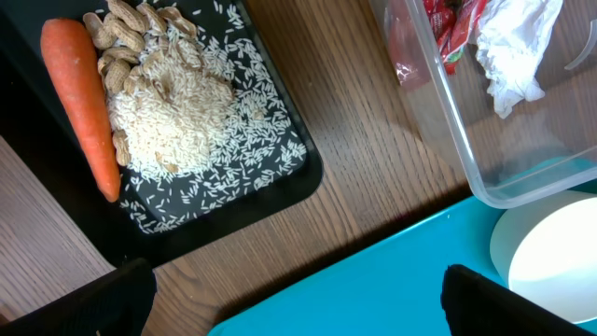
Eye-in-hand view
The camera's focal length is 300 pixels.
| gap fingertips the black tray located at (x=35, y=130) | 10 inches |
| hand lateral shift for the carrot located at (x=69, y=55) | Left: 6 inches |
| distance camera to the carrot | 8 inches |
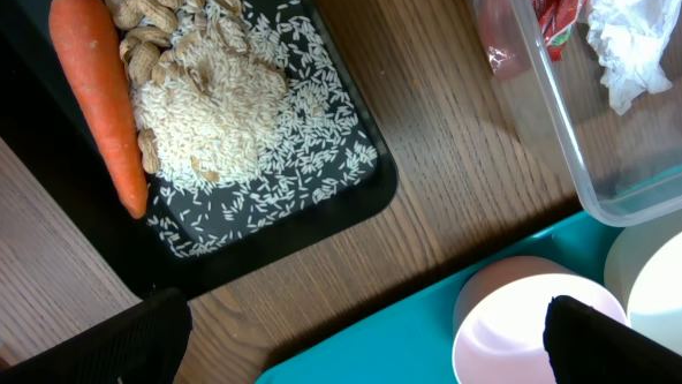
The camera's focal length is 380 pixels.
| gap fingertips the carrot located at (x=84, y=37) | 8 inches |
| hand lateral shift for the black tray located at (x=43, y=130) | Left: 8 inches |
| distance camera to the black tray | 9 inches |
